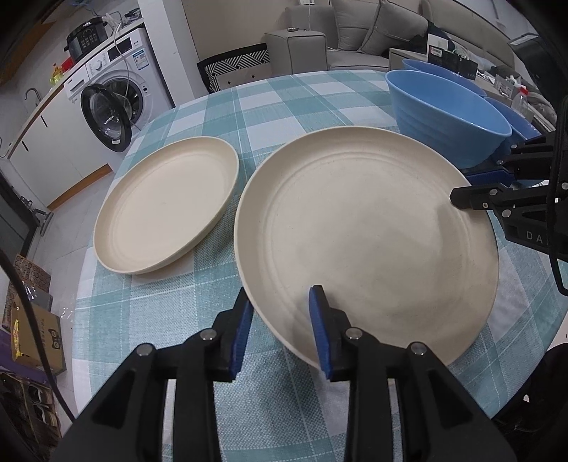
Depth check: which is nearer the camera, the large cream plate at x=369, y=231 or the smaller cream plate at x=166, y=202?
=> large cream plate
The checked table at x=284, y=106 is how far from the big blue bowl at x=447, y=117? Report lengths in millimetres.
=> 276
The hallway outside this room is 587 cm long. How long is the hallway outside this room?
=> 587 cm
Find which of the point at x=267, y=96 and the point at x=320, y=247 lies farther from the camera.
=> point at x=267, y=96
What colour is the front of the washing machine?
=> It is mostly white, with a dark door.
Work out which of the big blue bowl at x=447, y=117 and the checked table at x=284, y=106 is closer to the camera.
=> big blue bowl
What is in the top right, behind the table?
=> It is a grey sofa with cushions.
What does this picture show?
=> Black robot grippers reach over a table with a checked cloth, plates and bowls, with a home interior behind.
